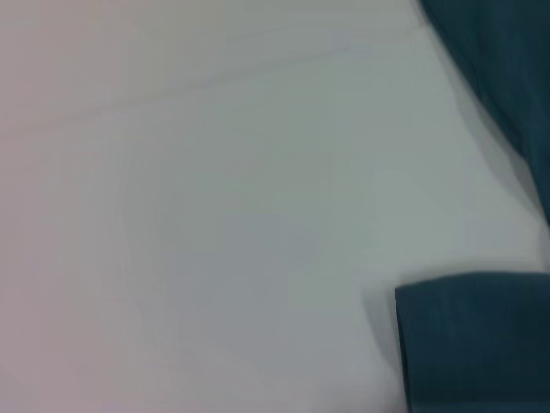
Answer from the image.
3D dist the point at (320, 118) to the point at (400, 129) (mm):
38
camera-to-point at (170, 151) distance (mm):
288
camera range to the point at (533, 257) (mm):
231
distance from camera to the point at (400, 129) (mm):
272
